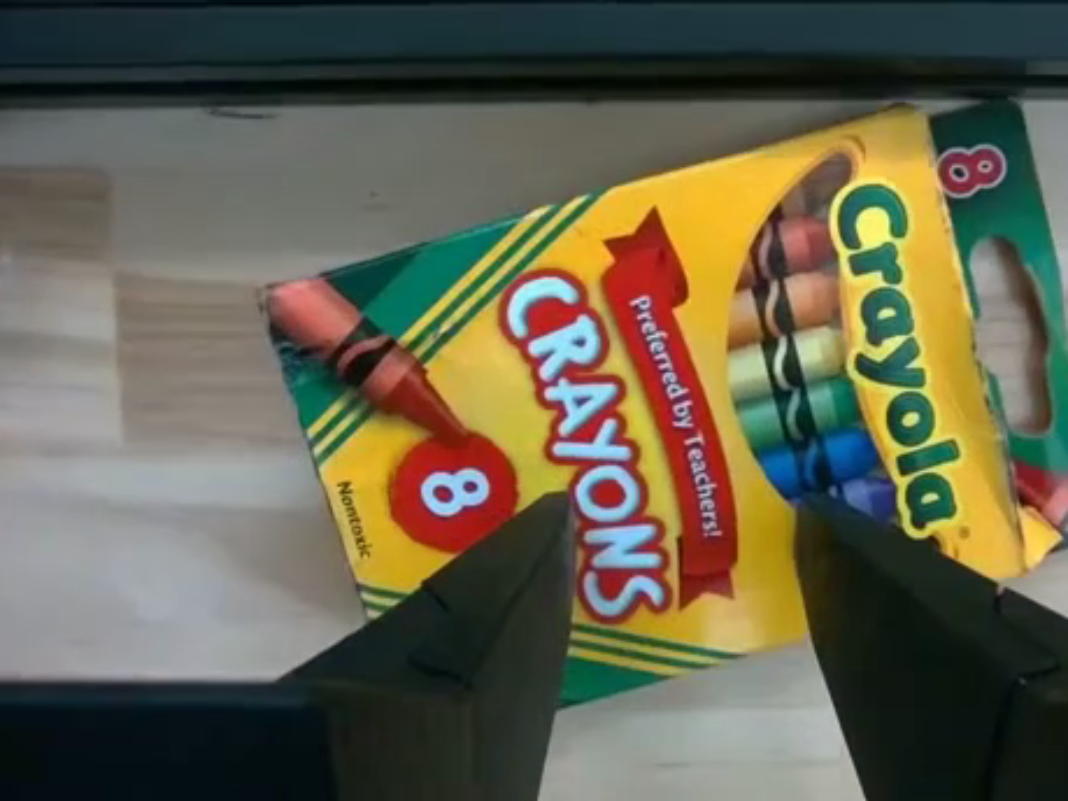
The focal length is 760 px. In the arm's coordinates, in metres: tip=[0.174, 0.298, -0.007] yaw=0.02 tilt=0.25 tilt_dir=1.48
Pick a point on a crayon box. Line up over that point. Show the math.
Crayon box: at (675, 348)
Where the gripper would land: (692, 520)
Offset right in the picture ~ -0.003 m
Offset up in the picture ~ 0.025 m
Picture right, in the arm's axes = (cos(yaw), sin(yaw)) = (cos(0.02), sin(0.02)) = (1.000, 0.020)
Picture up, in the arm's axes = (-sin(yaw), cos(yaw)) = (-0.020, 1.000)
Move = offset right * picture right + offset up * picture up = -0.003 * (1.000, 0.020) + 0.025 * (-0.020, 1.000) = (-0.004, 0.025) m
Goal = tip + move = (0.174, 0.298) + (-0.004, 0.025) = (0.170, 0.323) m
Distance to move = sqrt((-0.004)**2 + 0.025**2) = 0.025 m
Lined up before the move (within 0.02 m)? 0.025 >= 0.02, so no
